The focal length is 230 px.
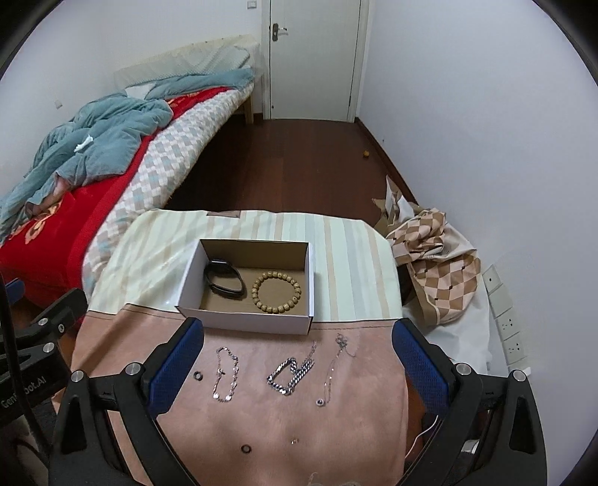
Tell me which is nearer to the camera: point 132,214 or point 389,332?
point 389,332

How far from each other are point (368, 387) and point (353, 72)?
2378mm

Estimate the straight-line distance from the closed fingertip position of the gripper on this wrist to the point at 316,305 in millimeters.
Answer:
234

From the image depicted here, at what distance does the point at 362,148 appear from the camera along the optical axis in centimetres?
170.0

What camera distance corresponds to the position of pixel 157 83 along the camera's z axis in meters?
1.392

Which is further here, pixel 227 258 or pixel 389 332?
pixel 227 258

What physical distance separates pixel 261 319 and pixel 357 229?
272mm

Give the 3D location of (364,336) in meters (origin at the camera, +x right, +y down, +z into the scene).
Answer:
(0.101, 0.125, 0.324)

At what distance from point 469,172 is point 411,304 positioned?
57.8 cm

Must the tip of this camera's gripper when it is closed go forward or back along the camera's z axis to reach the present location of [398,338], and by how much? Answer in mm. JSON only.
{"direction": "back", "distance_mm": 32}

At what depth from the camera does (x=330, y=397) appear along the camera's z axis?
0.267 metres

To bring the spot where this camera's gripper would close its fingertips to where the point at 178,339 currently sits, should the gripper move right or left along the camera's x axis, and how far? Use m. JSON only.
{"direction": "left", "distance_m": 0.051}

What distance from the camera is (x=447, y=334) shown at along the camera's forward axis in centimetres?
59.1

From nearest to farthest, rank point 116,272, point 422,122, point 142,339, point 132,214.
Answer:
point 142,339
point 116,272
point 132,214
point 422,122

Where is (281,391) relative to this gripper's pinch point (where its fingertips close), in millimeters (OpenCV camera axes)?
(-23, 150, 141)

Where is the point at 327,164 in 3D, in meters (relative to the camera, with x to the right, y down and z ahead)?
(0.203, -0.608, 1.487)

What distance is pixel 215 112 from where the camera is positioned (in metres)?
0.969

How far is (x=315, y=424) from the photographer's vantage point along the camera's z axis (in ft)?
0.794

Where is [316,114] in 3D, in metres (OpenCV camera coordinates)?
(0.192, -1.409, 2.036)

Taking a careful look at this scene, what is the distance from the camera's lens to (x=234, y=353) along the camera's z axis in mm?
300

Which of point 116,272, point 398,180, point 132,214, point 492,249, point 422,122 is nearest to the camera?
point 116,272

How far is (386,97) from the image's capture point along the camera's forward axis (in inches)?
51.83

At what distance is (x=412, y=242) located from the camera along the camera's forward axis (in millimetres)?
665

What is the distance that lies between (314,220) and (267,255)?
0.496 ft

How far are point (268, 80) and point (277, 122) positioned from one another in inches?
17.60

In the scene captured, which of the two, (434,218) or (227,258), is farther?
(434,218)

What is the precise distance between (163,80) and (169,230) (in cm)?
207.3
